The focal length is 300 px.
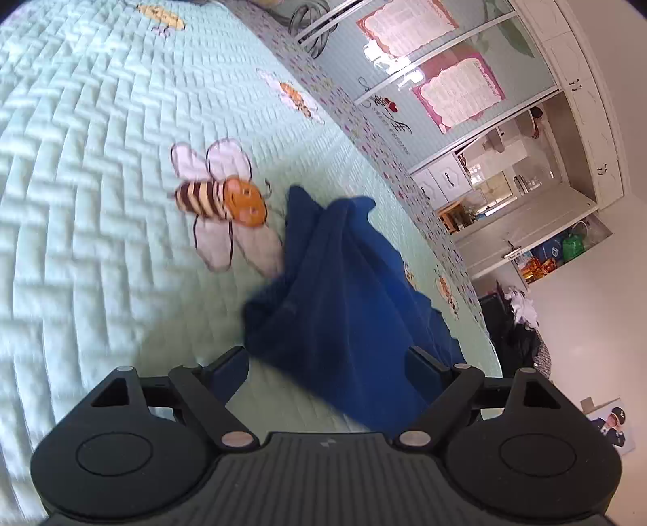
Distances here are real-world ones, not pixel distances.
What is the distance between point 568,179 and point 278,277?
3.639 meters

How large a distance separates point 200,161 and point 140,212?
80 mm

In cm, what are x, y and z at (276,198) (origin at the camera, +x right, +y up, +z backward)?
(-4.7, 7.3, -26.9)

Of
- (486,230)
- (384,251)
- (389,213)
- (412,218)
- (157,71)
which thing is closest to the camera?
(157,71)

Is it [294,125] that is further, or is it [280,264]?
[294,125]

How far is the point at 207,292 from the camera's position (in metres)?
0.159

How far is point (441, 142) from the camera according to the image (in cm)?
206.2

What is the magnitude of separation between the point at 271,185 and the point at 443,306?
1.668ft

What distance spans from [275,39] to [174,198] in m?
0.900

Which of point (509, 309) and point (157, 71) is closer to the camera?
point (157, 71)

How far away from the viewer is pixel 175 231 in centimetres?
15.7

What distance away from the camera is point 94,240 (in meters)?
0.112

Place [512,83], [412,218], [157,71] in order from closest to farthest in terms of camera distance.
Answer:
[157,71] → [412,218] → [512,83]

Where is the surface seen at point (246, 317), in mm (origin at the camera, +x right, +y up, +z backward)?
(-49, -23, -175)

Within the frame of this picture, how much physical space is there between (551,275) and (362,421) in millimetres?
2799

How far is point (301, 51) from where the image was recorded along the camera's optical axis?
38.13 inches

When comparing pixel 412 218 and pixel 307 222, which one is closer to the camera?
pixel 307 222

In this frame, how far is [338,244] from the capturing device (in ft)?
0.939

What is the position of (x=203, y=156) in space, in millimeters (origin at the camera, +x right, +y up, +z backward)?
(-97, 95, -207)

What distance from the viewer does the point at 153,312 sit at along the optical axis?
126mm

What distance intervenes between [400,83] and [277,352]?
227.9 cm

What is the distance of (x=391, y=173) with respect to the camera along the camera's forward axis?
3.122 ft

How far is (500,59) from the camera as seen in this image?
5.013 feet
